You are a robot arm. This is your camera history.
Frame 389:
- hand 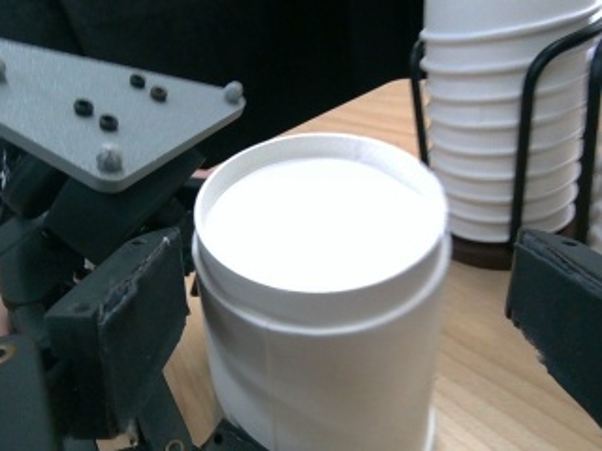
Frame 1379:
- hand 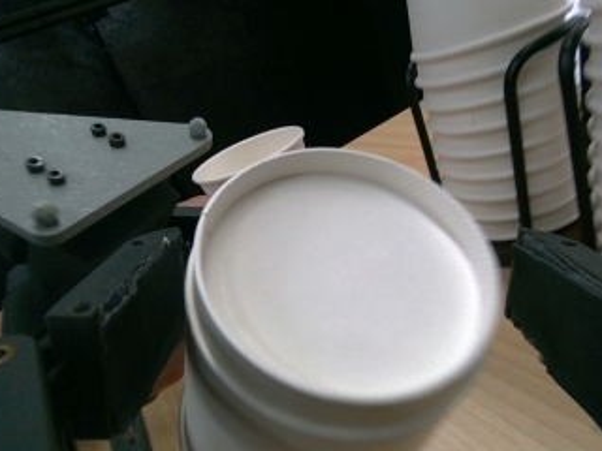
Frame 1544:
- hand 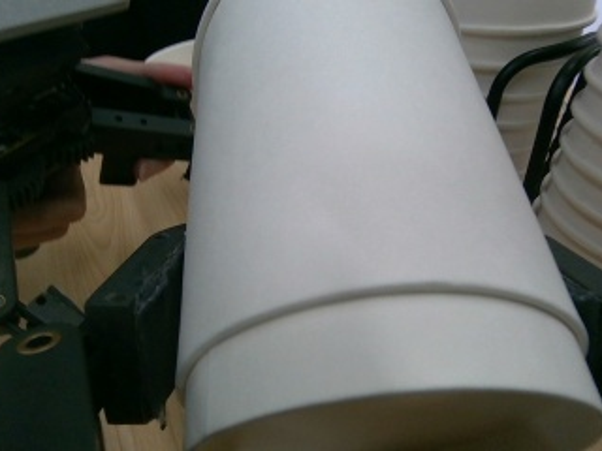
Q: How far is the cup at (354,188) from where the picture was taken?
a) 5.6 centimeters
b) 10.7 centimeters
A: a) 5.6 centimeters
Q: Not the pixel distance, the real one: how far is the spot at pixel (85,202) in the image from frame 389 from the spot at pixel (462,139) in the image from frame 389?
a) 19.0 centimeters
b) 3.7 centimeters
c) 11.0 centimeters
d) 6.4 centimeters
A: a) 19.0 centimeters
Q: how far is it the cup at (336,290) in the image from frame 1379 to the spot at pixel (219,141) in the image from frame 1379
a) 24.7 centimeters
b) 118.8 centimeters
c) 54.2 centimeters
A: b) 118.8 centimeters
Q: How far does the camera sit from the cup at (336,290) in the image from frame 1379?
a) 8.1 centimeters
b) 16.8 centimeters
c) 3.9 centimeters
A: a) 8.1 centimeters
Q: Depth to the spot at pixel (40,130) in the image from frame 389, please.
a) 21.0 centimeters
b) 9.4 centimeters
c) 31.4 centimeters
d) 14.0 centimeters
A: b) 9.4 centimeters
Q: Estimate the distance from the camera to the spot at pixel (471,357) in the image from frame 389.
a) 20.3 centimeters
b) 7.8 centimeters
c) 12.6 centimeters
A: a) 20.3 centimeters
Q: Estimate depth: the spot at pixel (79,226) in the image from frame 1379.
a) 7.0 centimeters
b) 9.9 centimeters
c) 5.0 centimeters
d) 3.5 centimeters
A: b) 9.9 centimeters
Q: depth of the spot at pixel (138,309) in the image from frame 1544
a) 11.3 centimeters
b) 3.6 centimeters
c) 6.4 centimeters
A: c) 6.4 centimeters
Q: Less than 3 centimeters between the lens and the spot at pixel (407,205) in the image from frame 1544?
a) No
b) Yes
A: a) No
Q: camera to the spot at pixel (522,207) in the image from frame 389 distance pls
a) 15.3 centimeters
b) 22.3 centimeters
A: b) 22.3 centimeters
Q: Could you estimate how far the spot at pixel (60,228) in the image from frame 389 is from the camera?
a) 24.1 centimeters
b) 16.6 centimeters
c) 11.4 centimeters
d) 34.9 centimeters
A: c) 11.4 centimeters
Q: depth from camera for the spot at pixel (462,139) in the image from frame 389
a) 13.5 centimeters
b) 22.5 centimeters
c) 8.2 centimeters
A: b) 22.5 centimeters
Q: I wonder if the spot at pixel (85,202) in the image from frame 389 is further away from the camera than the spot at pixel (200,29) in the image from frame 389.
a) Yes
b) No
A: b) No
